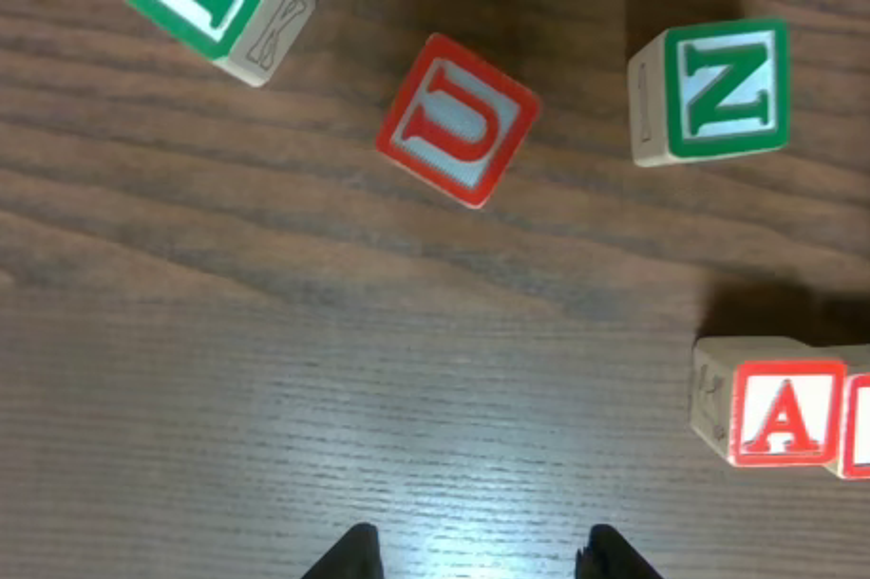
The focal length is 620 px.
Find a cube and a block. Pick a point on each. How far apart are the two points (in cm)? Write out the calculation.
Cube: pixel (768, 380), depth ≈ 16.0 cm
Block: pixel (709, 74), depth ≈ 14.2 cm
Difference across the image ≈ 7.5 cm
Depth difference = 16.0 - 14.2 = 1.8 cm
Total distance = sqrt(difference across the image^2 + depth difference^2) = sqrt(7.5^2 + 1.8^2) = 7.7 cm
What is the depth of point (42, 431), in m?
0.19
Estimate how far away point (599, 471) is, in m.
0.20
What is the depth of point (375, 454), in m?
0.19
